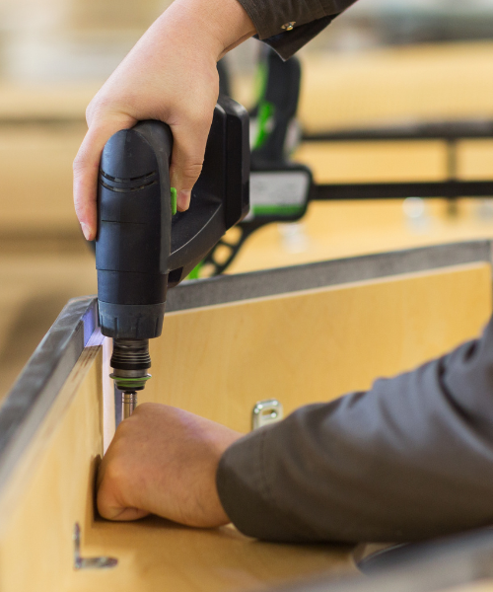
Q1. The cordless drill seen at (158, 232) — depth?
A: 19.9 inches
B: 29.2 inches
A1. B

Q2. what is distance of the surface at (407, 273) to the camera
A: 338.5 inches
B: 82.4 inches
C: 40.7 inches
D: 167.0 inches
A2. C

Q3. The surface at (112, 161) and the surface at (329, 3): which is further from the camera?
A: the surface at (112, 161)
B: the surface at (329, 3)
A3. B

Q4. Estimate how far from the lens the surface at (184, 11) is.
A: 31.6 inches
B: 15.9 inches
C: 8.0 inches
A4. A

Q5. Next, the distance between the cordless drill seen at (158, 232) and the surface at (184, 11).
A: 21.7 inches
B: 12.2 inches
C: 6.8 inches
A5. C

